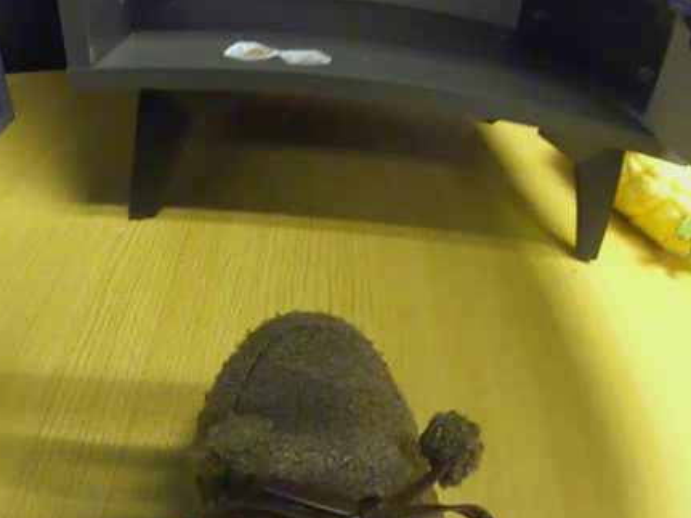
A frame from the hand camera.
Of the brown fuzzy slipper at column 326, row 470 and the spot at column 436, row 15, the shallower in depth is the brown fuzzy slipper at column 326, row 470.
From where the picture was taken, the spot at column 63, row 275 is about 27.7 centimetres away.
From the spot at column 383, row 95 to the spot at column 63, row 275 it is 21.5 centimetres.
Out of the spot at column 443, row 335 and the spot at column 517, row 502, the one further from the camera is the spot at column 443, row 335.
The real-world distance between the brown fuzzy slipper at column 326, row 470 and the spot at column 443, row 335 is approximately 17.6 centimetres.
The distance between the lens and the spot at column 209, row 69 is 24.3 centimetres.
